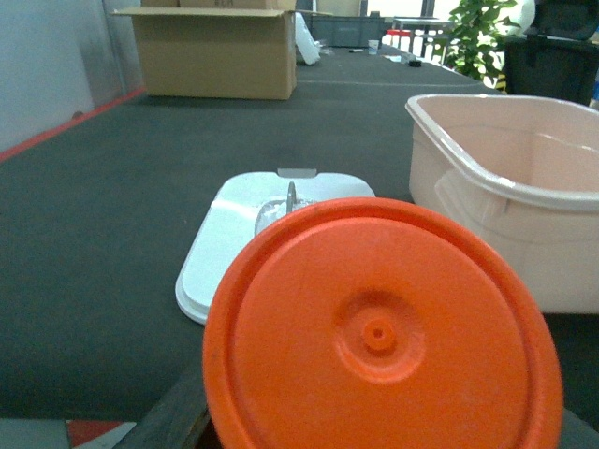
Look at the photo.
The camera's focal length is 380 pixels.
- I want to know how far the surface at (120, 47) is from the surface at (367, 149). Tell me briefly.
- My estimate is 0.946 m.
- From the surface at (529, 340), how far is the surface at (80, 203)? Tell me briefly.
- approx 0.633 m
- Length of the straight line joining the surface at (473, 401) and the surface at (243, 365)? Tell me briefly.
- Close to 0.038 m.
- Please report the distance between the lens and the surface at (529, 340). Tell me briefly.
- The camera is 0.063 m from the surface at (529, 340).
